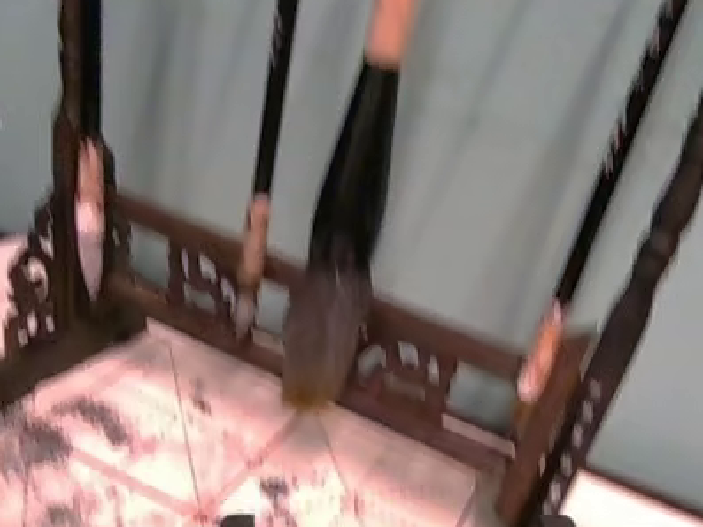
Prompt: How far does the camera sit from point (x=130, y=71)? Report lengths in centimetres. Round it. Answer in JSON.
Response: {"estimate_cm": 42}

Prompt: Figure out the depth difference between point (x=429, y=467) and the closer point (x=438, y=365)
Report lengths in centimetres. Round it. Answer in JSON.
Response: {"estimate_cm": 7}

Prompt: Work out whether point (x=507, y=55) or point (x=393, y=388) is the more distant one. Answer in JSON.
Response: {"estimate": "point (x=507, y=55)"}

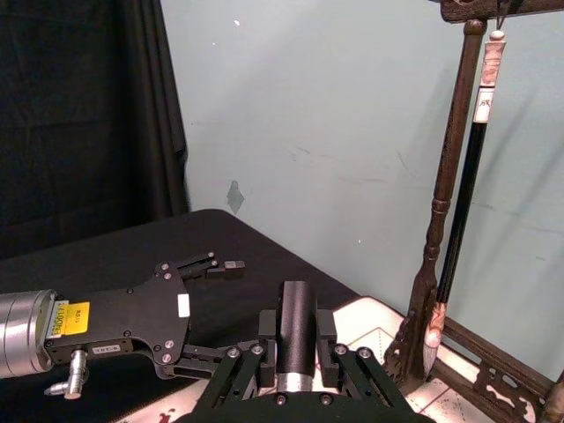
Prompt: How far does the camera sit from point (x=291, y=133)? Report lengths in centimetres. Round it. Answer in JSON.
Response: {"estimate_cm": 54}

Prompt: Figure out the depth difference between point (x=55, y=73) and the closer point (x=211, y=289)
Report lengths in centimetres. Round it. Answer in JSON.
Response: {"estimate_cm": 21}

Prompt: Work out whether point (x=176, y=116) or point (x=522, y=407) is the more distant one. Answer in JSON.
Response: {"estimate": "point (x=176, y=116)"}

